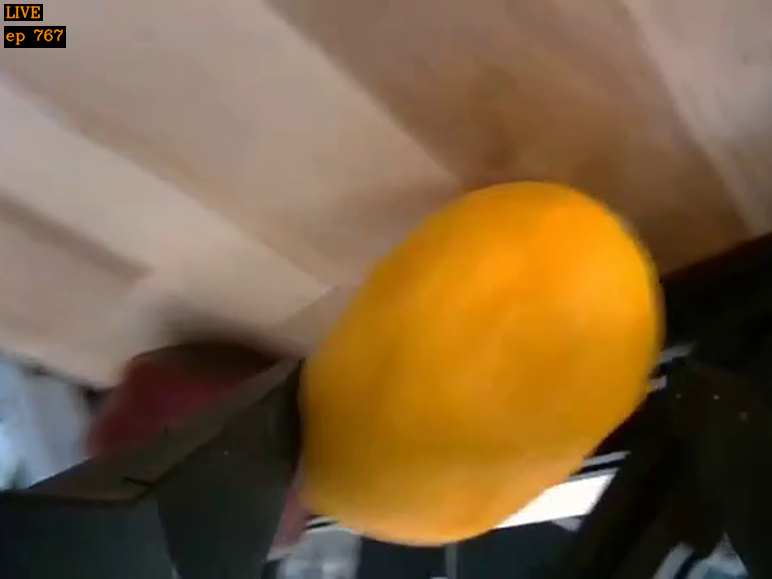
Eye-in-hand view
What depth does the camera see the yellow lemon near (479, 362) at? The depth of the yellow lemon near (479, 362) is 9.1 cm.
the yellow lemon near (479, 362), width The yellow lemon near (479, 362) measures 5.6 cm across.
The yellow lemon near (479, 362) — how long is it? Physically, the yellow lemon near (479, 362) is about 8.0 cm in length.
